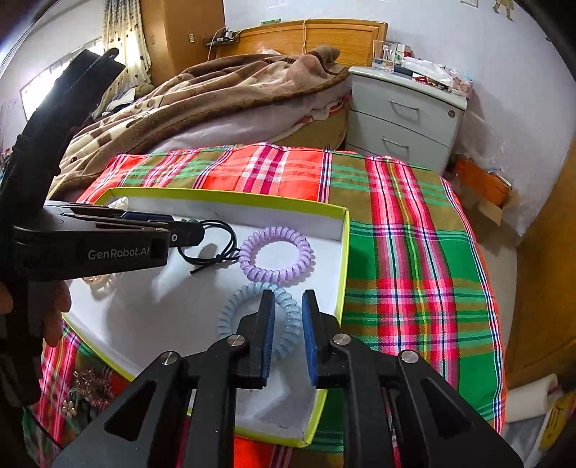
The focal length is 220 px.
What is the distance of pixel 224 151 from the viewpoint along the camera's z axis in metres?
0.282

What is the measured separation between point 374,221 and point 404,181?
3.41 inches

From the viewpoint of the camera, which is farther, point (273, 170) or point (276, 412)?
point (273, 170)

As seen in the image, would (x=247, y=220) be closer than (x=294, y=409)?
No

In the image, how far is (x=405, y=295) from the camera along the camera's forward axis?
14.2cm

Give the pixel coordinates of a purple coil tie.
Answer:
(275,255)

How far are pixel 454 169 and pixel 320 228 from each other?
2.770 feet

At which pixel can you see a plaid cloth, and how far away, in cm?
(414, 259), 16.0 cm

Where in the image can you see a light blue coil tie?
[230, 317]

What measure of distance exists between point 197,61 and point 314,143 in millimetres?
1571

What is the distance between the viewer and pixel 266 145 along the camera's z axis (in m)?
0.265

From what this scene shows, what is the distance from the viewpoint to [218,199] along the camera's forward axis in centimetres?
18.0

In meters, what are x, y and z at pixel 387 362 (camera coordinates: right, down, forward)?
(0.038, 0.045, 0.068)

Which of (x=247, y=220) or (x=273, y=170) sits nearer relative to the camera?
(x=247, y=220)

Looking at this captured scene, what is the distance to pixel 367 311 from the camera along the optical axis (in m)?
0.139

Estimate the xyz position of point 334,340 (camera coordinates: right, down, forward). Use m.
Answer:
(0.018, 0.038, 0.078)

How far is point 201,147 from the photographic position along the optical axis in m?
0.448

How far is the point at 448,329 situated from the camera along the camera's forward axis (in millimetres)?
119

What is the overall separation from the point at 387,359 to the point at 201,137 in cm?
52.2

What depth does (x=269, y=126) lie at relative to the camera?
1.735ft

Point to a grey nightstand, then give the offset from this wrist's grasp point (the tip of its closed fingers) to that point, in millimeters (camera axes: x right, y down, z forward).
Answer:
(403, 115), offset (373, -440, 422)
